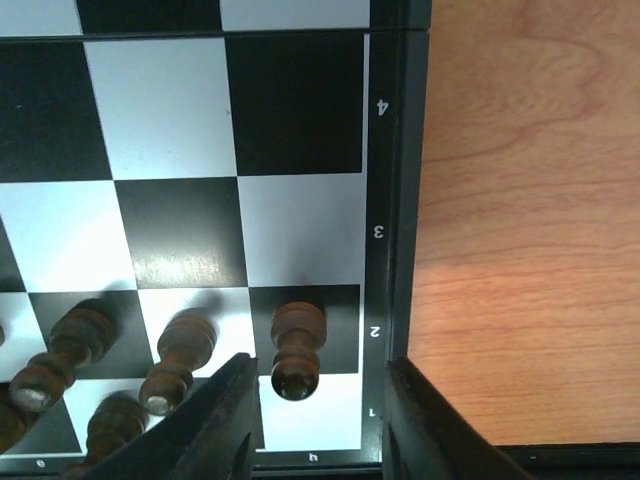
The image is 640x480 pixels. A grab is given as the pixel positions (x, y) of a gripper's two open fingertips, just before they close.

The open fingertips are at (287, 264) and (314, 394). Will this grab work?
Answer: Yes

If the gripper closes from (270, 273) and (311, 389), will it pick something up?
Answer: Yes

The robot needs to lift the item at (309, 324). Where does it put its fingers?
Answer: [[233, 329], [364, 336]]

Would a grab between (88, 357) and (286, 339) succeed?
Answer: No

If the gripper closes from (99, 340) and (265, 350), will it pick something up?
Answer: No

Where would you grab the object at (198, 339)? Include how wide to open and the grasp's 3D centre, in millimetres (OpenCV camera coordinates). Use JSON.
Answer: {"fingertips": [[180, 299], [191, 392]], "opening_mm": 32, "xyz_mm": [-38, 31, 110]}

